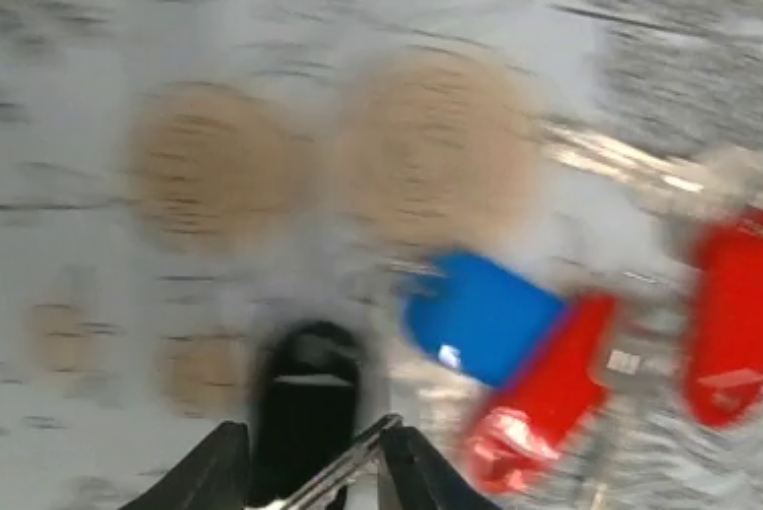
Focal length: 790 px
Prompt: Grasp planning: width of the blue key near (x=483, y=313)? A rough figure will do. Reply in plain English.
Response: To grasp the blue key near (x=483, y=313), the gripper must open about 0.03 metres.

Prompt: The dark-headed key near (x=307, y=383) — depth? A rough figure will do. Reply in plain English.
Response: From where the picture was taken, the dark-headed key near (x=307, y=383) is about 0.15 metres away.

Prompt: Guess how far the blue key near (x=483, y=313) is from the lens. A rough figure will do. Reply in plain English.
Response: The camera is separated from the blue key near (x=483, y=313) by 0.15 metres.

